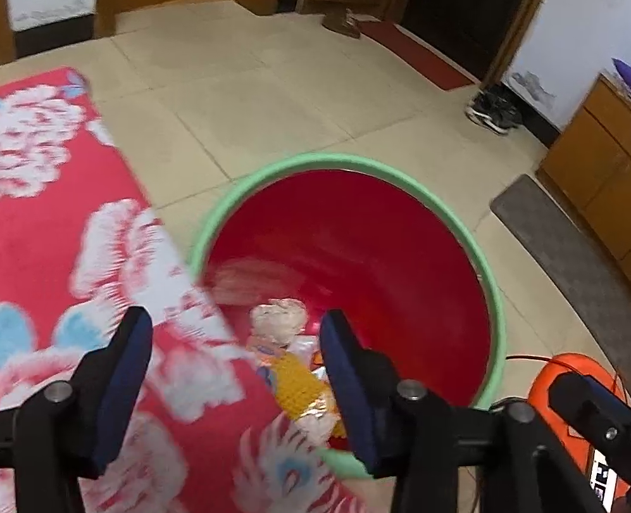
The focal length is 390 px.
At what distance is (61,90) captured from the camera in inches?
10.06

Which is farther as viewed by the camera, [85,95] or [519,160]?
[519,160]

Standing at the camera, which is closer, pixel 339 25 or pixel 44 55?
pixel 44 55

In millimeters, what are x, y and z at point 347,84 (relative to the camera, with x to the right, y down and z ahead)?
(153, -709, 1519)

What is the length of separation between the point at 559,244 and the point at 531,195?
0.251m

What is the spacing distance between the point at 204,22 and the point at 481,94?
4.700ft

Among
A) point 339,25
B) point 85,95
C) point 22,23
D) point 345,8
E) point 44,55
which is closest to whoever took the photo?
point 85,95

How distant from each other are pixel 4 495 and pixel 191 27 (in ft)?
6.023

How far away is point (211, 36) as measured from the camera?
147.1cm

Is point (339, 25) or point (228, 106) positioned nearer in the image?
point (228, 106)

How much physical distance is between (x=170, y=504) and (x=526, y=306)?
1.201 m

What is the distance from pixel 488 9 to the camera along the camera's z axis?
1.838m

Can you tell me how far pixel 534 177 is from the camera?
5.246 ft

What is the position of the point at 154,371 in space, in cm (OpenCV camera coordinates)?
(-7.4, 5.6, 16.8)

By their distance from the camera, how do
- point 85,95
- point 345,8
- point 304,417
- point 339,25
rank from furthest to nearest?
point 345,8 → point 339,25 → point 304,417 → point 85,95

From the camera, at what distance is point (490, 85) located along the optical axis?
1.962m

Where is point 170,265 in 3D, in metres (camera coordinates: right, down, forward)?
(-0.078, 0.006, 0.201)

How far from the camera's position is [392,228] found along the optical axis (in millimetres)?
363

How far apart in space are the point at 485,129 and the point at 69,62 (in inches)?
73.31

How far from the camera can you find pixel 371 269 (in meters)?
0.415

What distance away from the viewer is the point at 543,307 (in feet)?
3.673

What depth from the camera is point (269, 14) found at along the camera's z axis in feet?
5.837

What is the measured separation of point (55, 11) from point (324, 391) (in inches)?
61.85
